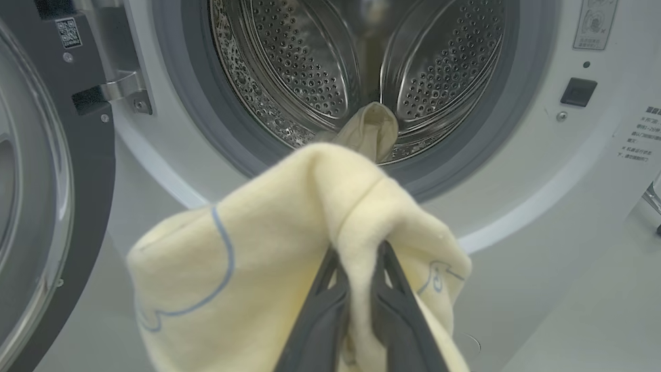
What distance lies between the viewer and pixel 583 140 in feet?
0.867

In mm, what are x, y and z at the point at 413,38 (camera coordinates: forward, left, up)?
(571, -146, 258)

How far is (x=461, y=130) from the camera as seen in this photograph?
1.030ft

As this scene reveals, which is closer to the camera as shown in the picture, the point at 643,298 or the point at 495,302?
the point at 495,302

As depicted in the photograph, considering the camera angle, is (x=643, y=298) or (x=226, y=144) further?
(x=643, y=298)

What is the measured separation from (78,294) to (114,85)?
0.189 m

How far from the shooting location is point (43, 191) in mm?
220

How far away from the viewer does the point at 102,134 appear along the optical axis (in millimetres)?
297

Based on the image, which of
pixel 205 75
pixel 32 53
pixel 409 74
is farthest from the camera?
pixel 409 74

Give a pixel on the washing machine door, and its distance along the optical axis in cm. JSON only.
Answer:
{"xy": [87, 187], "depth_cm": 29.4}

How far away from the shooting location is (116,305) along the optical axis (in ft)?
1.913

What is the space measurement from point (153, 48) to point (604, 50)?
37.1 centimetres

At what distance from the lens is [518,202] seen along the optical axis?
1.020 ft

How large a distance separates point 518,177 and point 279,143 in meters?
0.272

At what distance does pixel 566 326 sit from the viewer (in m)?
0.575

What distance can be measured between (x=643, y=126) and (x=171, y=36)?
398 mm

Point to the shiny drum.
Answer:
(308, 64)

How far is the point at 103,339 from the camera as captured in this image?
1.769ft

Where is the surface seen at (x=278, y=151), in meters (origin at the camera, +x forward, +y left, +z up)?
(0.401, 0.059, 0.041)
